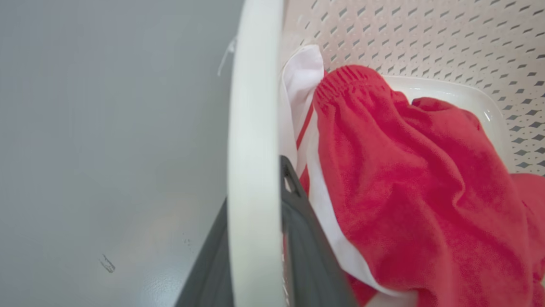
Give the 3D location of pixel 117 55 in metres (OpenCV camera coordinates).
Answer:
(-0.183, -0.116, 0.262)

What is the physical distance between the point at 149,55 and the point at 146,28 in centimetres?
3.4

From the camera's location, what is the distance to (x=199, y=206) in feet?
0.881

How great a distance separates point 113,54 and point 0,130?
0.156 meters

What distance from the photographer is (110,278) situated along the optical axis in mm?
247

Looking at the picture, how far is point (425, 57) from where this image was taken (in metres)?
0.216

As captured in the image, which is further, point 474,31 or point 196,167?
point 196,167

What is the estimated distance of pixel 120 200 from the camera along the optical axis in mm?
255

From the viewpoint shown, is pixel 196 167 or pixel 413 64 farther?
pixel 196 167

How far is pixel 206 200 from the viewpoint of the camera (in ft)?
0.887

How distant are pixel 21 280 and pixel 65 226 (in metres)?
0.077

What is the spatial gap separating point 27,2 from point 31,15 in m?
0.020

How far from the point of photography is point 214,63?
0.280 m

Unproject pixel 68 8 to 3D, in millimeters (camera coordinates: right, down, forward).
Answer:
(-245, -174, 255)

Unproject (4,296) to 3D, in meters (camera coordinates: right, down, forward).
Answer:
(-0.297, 0.160, 0.226)

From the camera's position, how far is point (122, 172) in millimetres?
257

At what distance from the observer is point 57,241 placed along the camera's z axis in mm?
241

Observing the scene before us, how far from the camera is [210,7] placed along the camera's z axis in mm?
283

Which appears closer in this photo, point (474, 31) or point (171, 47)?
point (474, 31)

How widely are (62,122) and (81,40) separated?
10.0cm

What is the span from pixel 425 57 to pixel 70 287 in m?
0.430
